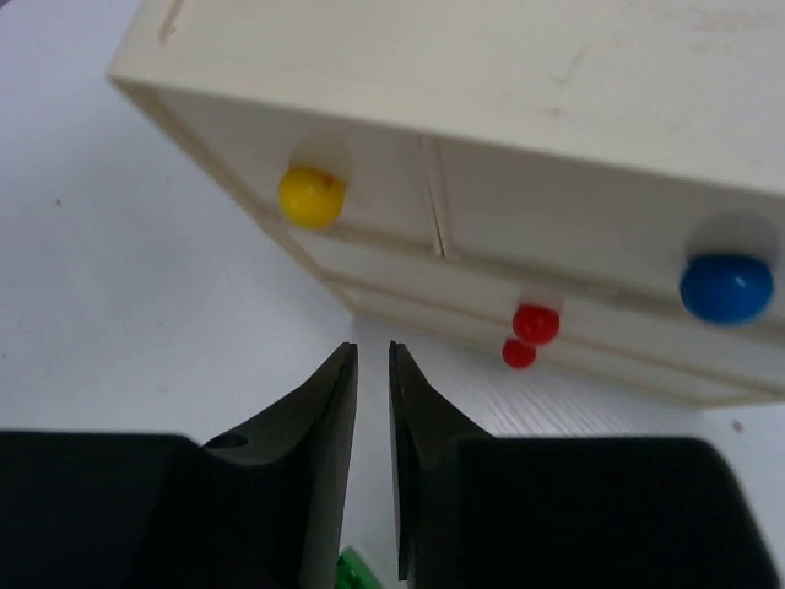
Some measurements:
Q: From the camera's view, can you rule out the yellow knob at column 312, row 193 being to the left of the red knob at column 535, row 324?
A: no
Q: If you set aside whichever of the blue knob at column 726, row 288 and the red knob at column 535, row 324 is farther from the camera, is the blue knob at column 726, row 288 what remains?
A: yes
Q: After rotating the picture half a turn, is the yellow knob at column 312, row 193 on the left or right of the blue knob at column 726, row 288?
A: right
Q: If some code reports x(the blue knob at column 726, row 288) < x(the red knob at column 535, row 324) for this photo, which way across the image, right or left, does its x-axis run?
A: left
